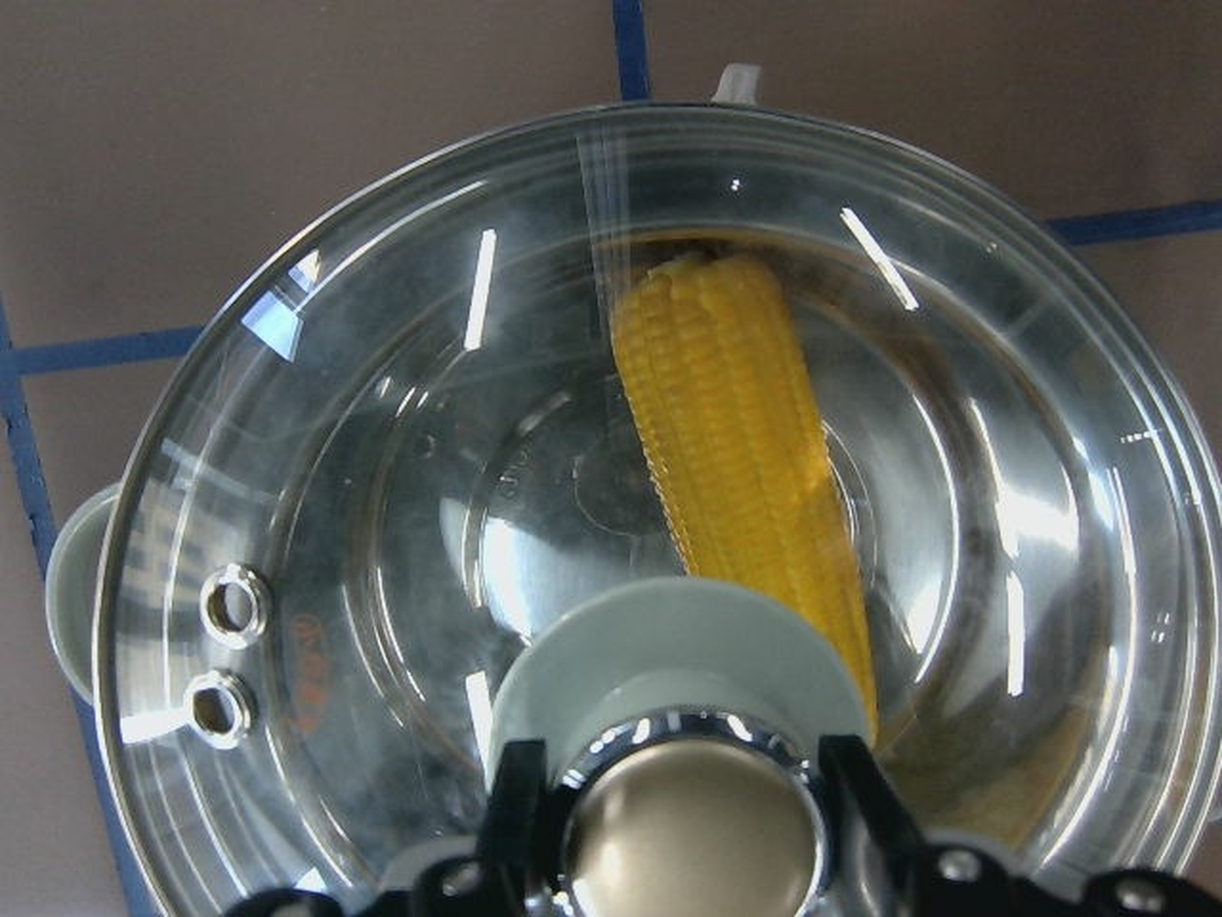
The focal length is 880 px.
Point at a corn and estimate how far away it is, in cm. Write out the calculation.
Position in the image: (736, 440)
Endpoints: (668, 526), (834, 475)
Span in pixels = sqrt((834 - 668)^2 + (526 - 475)^2) = 174 px
True span: about 4.7 cm
Distance from the camera = focal length * true span / span in pixels = 880 * 4.7 / 174 = 23.8 cm
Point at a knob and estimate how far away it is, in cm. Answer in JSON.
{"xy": [697, 831], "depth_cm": 13.3}
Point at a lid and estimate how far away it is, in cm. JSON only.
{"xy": [384, 480], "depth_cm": 25.6}
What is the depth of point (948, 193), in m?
0.192
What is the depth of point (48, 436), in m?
0.323
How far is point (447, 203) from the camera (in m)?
0.198
